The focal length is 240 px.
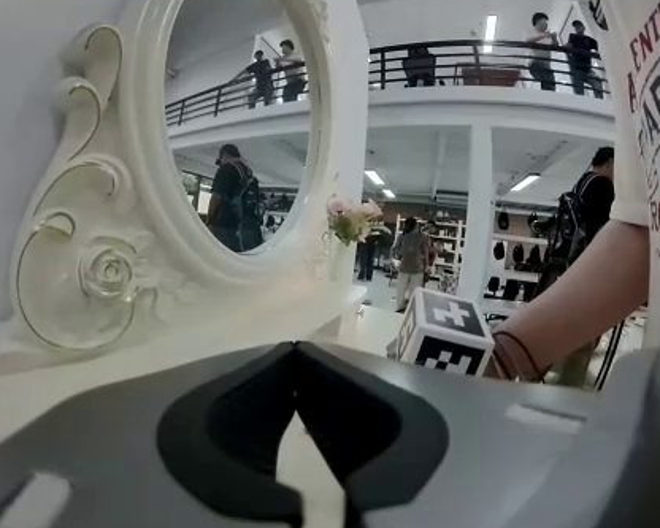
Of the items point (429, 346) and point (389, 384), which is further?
point (429, 346)

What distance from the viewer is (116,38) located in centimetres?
10.1

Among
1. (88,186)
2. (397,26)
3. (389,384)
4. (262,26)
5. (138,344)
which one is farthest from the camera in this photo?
(397,26)

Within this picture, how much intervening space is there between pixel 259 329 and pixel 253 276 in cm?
8.9

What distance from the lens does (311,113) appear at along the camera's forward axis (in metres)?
0.545

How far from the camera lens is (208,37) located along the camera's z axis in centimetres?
21.9

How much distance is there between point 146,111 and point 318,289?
0.564 metres

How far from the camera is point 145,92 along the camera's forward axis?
0.484 ft

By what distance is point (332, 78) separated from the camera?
483mm

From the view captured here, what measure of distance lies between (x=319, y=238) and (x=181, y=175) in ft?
1.339

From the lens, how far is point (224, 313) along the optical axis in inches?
13.82

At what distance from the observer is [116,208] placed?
6.69 inches

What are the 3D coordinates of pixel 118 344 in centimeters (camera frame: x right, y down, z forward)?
(-22.1, 9.7, 19.8)

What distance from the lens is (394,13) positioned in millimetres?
2409

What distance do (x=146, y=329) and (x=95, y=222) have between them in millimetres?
136

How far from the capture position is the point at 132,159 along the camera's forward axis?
0.165 m

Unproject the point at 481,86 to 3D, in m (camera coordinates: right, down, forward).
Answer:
(1.912, -2.037, 2.211)

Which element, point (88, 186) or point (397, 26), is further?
point (397, 26)

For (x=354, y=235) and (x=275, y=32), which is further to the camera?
(x=354, y=235)

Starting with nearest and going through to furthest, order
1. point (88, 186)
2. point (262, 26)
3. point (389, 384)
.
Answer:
point (389, 384) → point (88, 186) → point (262, 26)

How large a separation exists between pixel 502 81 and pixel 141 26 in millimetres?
3662

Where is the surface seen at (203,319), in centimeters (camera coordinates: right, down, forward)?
(-17.7, 8.4, 31.4)

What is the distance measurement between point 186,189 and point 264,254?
197mm
